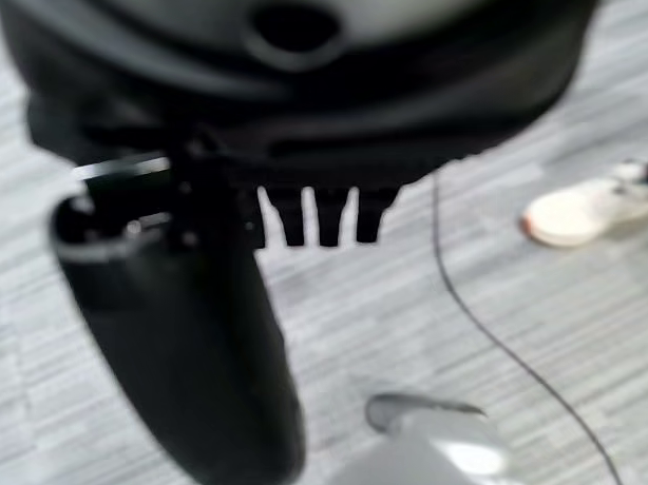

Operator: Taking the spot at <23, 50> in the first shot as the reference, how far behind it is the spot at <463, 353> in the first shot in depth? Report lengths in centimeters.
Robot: 51.9 centimetres
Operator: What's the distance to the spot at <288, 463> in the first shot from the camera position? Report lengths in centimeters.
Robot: 8.3 centimetres
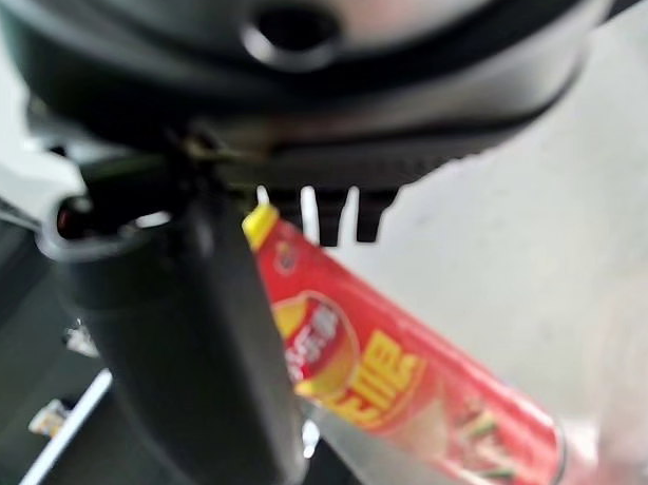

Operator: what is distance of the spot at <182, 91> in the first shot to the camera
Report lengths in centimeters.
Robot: 4.7 centimetres
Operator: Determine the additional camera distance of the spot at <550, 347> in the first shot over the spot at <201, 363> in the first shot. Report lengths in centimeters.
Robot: 49.2 centimetres
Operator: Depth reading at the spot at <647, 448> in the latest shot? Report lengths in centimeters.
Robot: 15.2 centimetres
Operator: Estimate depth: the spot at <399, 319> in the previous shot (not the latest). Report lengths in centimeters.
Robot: 59.6 centimetres
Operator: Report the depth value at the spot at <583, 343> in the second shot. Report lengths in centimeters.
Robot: 21.1 centimetres
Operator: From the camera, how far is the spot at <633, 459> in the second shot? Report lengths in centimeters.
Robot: 15.4 centimetres
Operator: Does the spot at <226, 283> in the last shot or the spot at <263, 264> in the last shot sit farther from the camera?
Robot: The spot at <263, 264> in the last shot
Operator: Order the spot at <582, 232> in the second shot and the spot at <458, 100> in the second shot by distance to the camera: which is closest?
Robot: The spot at <458, 100> in the second shot
